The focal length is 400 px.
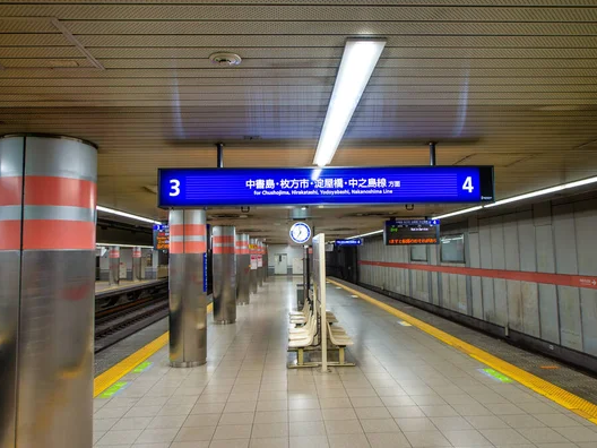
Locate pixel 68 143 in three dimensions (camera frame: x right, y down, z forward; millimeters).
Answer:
(-2146, -755, 3715)

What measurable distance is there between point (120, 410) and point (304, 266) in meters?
8.65

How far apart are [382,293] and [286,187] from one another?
20.7m

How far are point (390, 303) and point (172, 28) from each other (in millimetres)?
15867

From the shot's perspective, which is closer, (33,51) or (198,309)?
(33,51)

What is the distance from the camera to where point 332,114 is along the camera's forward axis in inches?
131

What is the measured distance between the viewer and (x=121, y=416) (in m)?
4.80

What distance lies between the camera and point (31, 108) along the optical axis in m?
3.13

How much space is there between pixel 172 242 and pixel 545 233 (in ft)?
27.3

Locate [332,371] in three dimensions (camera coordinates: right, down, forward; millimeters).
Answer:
(570, 2434, 6517)

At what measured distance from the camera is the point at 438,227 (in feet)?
38.6

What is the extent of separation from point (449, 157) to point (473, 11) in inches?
127

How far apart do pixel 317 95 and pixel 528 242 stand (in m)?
8.97

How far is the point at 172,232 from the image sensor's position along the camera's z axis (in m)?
7.22

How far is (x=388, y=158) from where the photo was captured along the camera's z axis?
512cm

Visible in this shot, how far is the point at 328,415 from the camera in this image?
4.72m

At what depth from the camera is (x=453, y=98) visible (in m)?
3.09

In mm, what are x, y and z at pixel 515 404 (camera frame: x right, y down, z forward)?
(2735, 2277, 4961)

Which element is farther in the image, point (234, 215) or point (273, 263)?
point (273, 263)

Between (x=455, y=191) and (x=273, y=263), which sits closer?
(x=455, y=191)

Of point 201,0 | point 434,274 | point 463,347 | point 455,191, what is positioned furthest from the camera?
point 434,274

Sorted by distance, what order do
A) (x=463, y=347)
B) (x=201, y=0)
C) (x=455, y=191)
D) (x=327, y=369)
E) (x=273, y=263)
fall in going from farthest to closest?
1. (x=273, y=263)
2. (x=463, y=347)
3. (x=327, y=369)
4. (x=455, y=191)
5. (x=201, y=0)

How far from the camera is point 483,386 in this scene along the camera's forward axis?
565 cm
